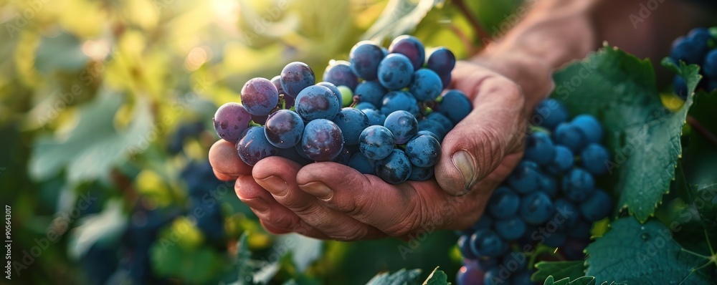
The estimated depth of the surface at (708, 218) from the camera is 39.0 centimetres.
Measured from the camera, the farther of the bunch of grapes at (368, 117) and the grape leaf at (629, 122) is the grape leaf.
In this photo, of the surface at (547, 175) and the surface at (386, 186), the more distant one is the surface at (547, 175).
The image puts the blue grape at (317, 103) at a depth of 34.2 centimetres.
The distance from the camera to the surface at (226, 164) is 36.0 centimetres.
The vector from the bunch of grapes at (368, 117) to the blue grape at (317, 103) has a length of 3.7 centimetres.
